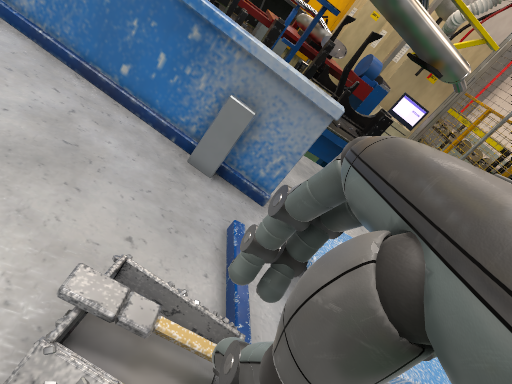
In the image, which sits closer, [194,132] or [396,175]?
[396,175]

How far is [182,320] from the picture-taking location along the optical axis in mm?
298

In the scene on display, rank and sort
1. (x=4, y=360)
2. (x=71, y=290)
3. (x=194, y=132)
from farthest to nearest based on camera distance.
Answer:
(x=194, y=132)
(x=4, y=360)
(x=71, y=290)

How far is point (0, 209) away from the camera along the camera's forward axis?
34.7 centimetres

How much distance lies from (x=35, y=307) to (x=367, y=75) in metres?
3.320

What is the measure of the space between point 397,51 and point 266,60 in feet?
14.068

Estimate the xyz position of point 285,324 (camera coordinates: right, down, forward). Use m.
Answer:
(0.008, 0.038, 0.104)

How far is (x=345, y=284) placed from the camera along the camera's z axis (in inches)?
3.45

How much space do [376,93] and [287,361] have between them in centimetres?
346.3

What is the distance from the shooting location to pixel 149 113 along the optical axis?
62.3 cm

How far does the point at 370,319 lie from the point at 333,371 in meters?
0.020

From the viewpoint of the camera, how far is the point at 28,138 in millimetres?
438

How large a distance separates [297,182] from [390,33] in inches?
213.46

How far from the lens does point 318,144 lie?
1.780 m

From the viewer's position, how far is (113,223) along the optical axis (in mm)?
419

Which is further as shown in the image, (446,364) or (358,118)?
(358,118)

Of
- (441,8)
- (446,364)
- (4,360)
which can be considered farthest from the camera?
(441,8)

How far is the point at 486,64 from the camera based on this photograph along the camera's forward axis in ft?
12.337

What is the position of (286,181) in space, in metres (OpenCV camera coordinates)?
(0.069, -0.024, 0.815)

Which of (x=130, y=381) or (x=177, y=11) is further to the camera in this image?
(x=177, y=11)

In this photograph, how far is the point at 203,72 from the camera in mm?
588

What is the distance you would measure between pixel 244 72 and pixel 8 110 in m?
0.328

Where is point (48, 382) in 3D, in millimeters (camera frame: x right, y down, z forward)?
(-113, 104, 197)
